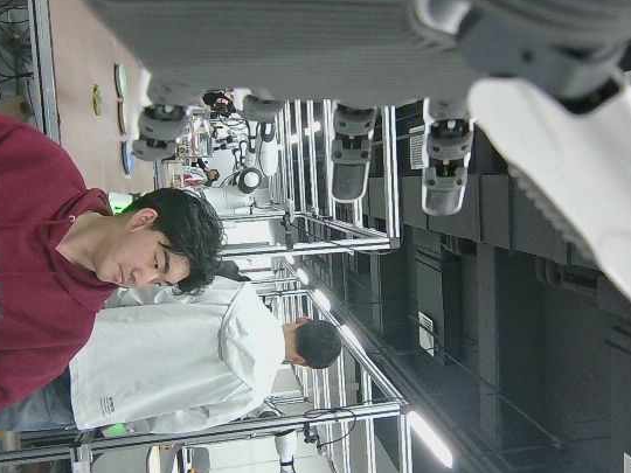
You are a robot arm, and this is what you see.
Who's closer to the camera, the spot at [522, 111] or the spot at [244, 396]? The spot at [522, 111] is in front.
Who's closer to the camera, the spot at [598, 249] or the spot at [56, 95]? The spot at [598, 249] is in front.
Who's closer to the camera, the spot at [428, 76] or the spot at [40, 76]? The spot at [428, 76] is in front.
Judge whether the spot at [309, 26] lies more than 4 centimeters away from the camera. Write 1 for yes and 0 for no. 1
How far is the spot at [244, 396] away from the spot at [428, 76]? Straight line: 188.2 centimeters.
what is distance between the spot at [309, 26] and the spot at [522, 111] Close to 4.2 centimeters.
